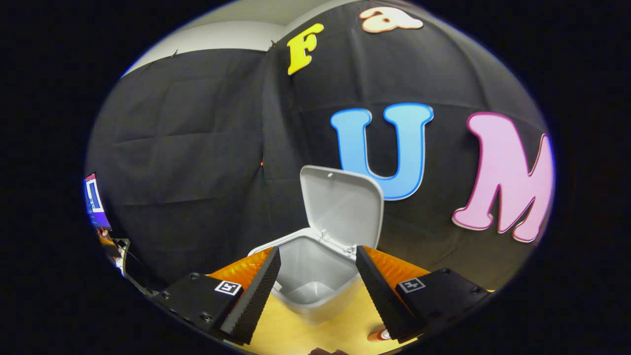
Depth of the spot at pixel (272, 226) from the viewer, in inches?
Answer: 27.0
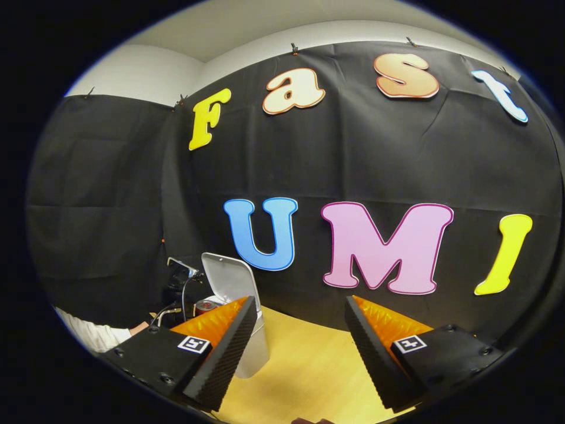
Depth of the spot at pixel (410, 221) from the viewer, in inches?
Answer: 14.0
